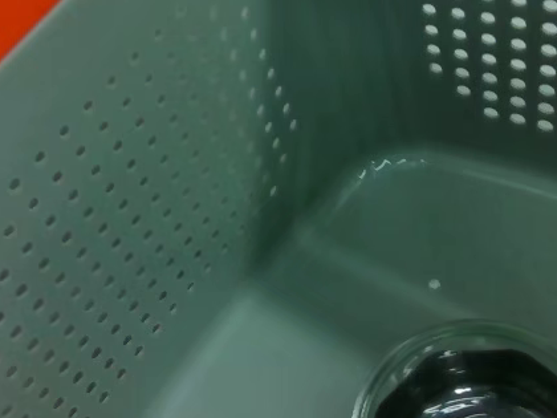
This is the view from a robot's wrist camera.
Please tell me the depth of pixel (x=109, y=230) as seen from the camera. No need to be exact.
About 26 centimeters from the camera.
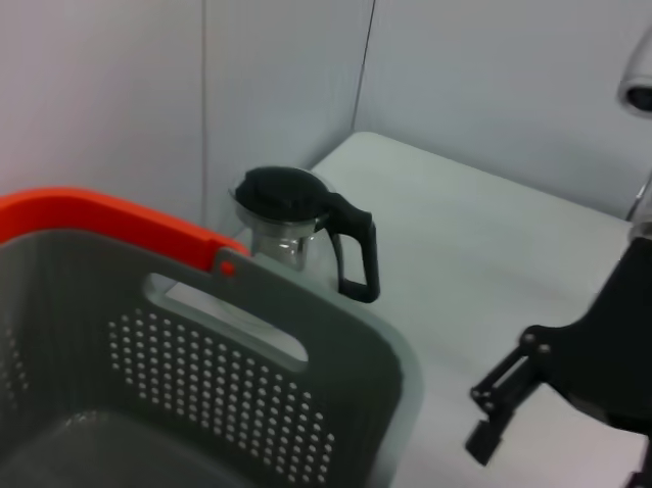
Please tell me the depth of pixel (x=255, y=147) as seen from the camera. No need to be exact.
About 63 centimeters from the camera.
